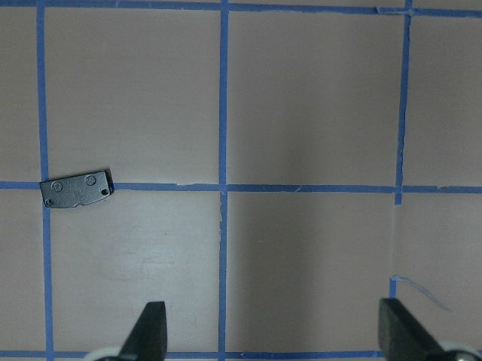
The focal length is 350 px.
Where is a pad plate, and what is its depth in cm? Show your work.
Location: (77, 189)
Edge pixels: (42, 197), (113, 183)
Apparent size = √((113 - 42)² + (197 - 183)²) = 72 px
Actual size ≈ 9.2 cm
Distance from the camera = focal length · actual size / apparent size = 350 · 9.2 / 72 = 44.7 cm
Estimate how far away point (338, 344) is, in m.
0.523
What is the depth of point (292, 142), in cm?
47.2
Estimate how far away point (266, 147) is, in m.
0.472
